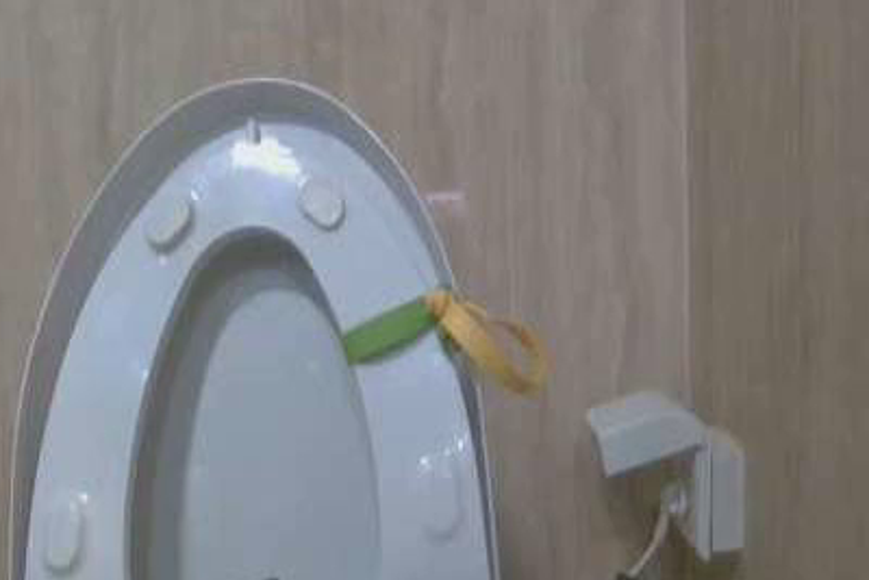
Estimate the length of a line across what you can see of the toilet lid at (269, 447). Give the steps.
Real span ≈ 37.2 cm
Opposite edges: (14, 467), (480, 431)
Apparent span = √((480 − 14)² + (467 − 431)²) = 467 px
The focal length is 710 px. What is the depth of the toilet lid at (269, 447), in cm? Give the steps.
Distance = focal length × real span ÷ apparent span = 710 × 37.2 ÷ 467 = 56.6 cm
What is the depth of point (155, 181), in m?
0.62
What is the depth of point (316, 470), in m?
0.62
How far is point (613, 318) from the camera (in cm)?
90.7
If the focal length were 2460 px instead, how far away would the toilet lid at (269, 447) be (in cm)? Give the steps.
Distance = focal length × real span ÷ apparent span = 2460 × 37.2 ÷ 467 = 196.0 cm
